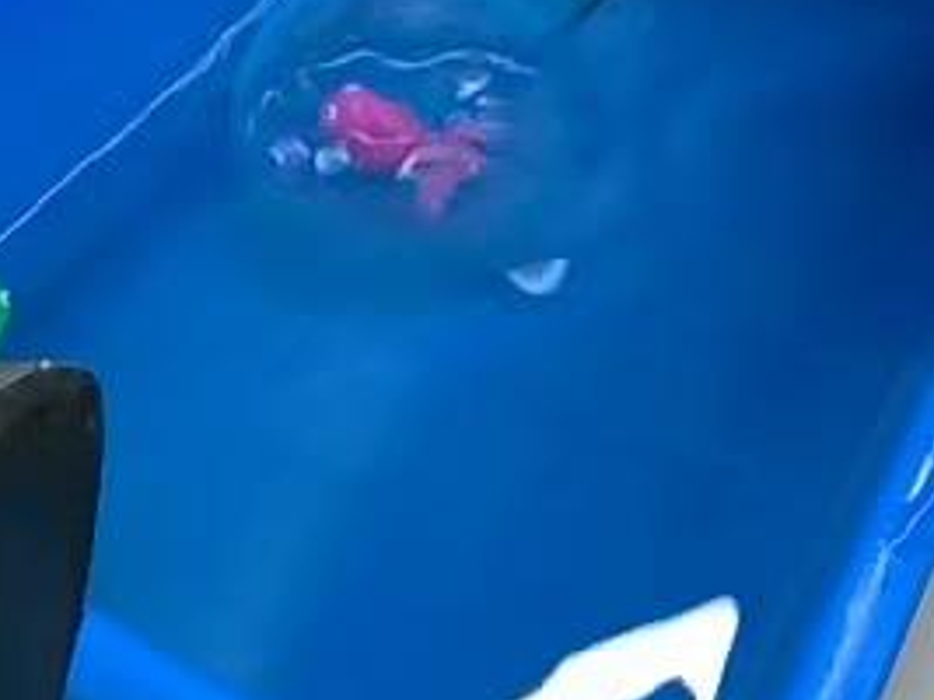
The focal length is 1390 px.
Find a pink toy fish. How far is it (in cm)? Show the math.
Position in the image: (383, 134)
Edge pixels: (336, 91), (466, 180)
Span in pixels = √((466 - 336)² + (180 - 91)²) = 158 px
Real span ≈ 3.4 cm
Depth = focal length × real span / span in pixels = 1390 × 3.4 / 158 = 29.9 cm
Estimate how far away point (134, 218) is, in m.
0.275
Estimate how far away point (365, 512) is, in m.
0.242
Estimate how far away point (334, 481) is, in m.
0.246
